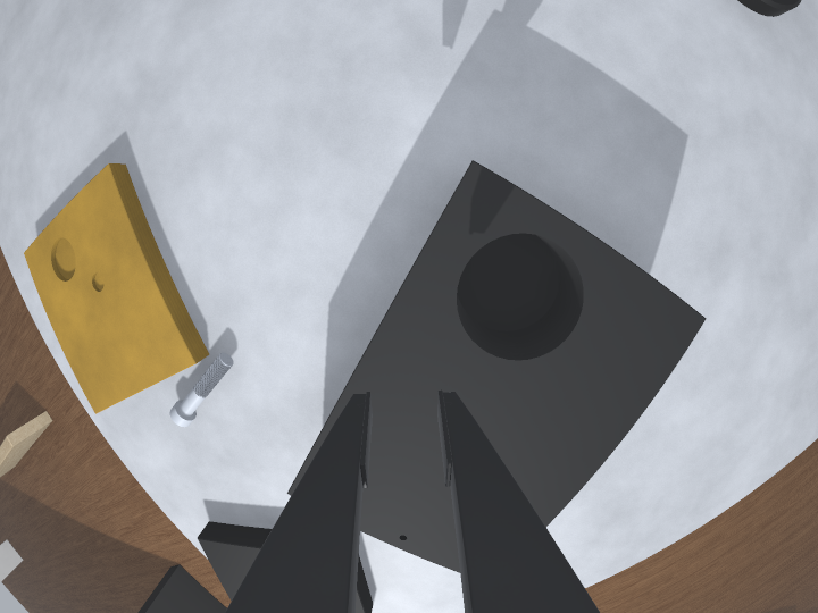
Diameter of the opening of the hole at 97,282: 1.4 centimeters
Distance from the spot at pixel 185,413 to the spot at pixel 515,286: 24.2 centimeters
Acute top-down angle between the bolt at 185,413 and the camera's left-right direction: 45°
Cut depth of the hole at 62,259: 0.5 centimeters
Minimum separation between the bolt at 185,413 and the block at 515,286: 7.3 centimeters
